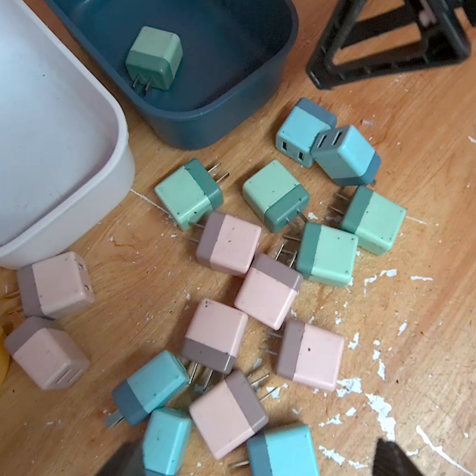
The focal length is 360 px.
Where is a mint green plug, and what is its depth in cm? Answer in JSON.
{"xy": [374, 218], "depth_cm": 29.7}
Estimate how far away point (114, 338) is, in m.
0.291
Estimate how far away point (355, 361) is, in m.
0.289
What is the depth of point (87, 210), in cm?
28.1
